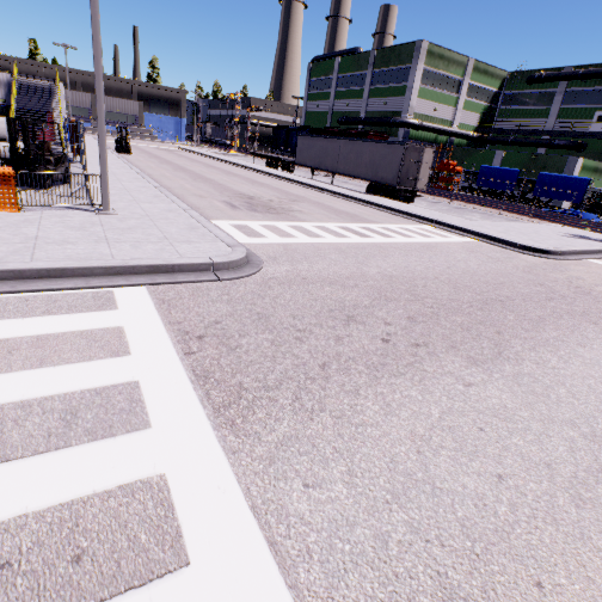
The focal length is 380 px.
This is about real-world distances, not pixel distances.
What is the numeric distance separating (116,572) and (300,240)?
32.6ft

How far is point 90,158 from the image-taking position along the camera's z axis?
2433 centimetres

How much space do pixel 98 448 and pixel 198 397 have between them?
1.06 m

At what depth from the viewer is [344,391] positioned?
4.62 m

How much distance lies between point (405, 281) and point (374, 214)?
1073 centimetres

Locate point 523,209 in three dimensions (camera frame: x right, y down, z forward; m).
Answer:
(17.40, -7.14, 29.42)

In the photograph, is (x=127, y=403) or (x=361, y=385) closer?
(x=127, y=403)

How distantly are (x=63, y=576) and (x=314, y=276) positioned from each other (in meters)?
6.80

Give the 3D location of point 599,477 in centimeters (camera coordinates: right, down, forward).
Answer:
(297, 175, 378)

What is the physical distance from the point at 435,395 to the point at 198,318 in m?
3.58

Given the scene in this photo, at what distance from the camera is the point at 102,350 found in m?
4.79

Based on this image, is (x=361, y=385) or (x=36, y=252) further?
(x=36, y=252)

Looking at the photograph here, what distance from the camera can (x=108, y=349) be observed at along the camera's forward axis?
15.9 ft

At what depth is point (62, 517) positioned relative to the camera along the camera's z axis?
2766mm

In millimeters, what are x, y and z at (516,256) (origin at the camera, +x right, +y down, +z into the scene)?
(7826, -1629, 13699)

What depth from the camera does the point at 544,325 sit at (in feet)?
24.7

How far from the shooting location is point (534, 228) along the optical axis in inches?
780

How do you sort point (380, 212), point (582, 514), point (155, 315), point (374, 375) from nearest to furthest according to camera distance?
point (582, 514) → point (374, 375) → point (155, 315) → point (380, 212)

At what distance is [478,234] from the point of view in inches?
636

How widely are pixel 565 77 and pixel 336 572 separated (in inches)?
2218

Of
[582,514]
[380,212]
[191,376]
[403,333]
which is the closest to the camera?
[582,514]

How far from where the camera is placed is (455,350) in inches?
236

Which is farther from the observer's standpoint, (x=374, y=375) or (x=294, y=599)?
(x=374, y=375)
